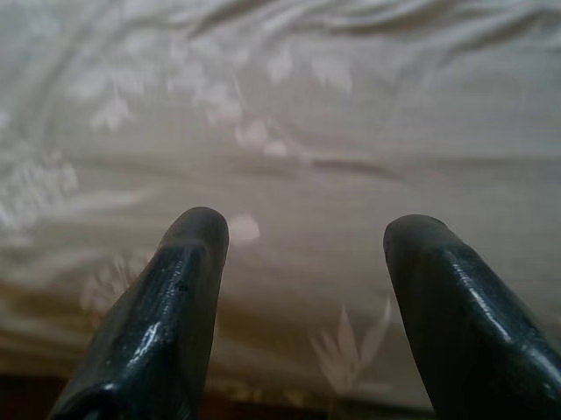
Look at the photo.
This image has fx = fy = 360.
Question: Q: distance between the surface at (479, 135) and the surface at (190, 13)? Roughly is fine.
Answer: approximately 27 cm

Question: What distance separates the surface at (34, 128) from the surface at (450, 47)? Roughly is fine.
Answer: approximately 34 cm

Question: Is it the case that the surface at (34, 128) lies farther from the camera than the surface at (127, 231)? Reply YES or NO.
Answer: YES

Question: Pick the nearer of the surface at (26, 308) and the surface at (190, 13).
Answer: the surface at (26, 308)

